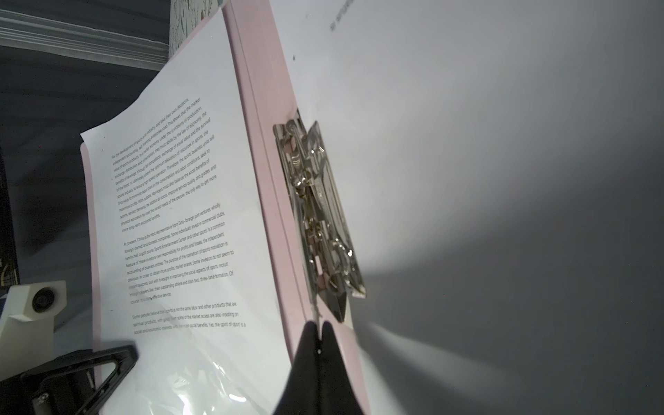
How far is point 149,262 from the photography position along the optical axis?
203 mm

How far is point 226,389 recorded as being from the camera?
0.156 meters

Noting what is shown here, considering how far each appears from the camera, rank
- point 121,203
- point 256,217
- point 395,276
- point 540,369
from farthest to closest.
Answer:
point 121,203 → point 256,217 → point 395,276 → point 540,369

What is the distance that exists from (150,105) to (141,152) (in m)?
0.039

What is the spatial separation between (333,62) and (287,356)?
5.38 inches

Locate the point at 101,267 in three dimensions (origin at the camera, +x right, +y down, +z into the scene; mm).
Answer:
(-217, 60, 231)

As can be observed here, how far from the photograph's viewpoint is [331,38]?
0.088m

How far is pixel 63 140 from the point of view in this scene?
0.497m

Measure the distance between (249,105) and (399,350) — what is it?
13.9 centimetres

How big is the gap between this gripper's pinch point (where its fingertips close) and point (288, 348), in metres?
0.043

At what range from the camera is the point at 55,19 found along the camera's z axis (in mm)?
485

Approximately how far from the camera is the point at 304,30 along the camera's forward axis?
10.0cm

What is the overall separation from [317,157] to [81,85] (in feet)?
2.348

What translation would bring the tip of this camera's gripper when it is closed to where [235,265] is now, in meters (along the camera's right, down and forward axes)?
(-0.054, -0.012, 0.056)

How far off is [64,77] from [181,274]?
0.635m

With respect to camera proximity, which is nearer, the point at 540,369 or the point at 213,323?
the point at 540,369

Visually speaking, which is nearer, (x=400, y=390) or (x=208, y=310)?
(x=400, y=390)

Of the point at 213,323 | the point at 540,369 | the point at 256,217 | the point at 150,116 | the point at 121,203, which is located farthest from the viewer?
the point at 121,203

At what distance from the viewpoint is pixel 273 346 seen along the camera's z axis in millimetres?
133

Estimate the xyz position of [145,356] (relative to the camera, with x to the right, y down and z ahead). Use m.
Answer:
(-0.151, 0.125, 0.202)

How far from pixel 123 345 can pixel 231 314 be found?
0.147m

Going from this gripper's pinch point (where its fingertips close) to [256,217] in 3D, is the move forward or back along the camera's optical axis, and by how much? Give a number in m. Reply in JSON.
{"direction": "forward", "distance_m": 0.047}

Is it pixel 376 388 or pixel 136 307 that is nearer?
pixel 376 388

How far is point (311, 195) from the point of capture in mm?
108

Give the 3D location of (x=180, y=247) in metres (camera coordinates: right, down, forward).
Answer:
(-0.110, 0.033, 0.183)

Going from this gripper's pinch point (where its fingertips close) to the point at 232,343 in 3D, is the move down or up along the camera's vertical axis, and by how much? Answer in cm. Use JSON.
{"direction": "down", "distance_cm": 3.7}

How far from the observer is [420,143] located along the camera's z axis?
0.065 meters
